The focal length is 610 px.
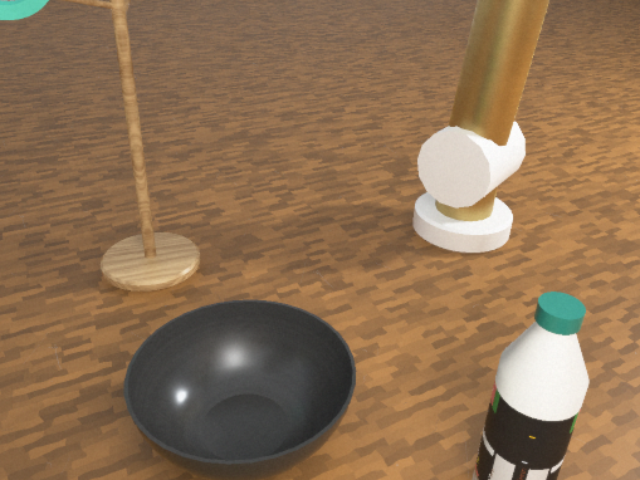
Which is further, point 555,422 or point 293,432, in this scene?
point 293,432

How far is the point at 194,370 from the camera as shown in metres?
0.569

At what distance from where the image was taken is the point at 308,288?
0.725m

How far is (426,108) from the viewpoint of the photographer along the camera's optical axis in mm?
1297

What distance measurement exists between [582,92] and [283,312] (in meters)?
1.154

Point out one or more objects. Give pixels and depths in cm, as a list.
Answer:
- bowl [240, 388]: 57.6 cm
- bottle [532, 412]: 41.4 cm

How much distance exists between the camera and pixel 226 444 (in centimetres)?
52.2

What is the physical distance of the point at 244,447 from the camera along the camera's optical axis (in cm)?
52.0

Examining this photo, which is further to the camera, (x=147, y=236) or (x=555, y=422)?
(x=147, y=236)

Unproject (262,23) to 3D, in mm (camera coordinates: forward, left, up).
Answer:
(1983, 191, 714)

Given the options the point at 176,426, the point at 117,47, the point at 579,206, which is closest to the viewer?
the point at 176,426

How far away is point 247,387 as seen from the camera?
1.892ft

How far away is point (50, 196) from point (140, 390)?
0.505 m

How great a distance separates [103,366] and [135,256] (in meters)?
0.177

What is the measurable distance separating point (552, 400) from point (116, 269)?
1.684ft

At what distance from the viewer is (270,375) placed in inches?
22.93

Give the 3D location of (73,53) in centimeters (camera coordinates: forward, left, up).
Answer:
(159.5, 65.1, 49.3)

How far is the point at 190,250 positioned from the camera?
0.763 meters
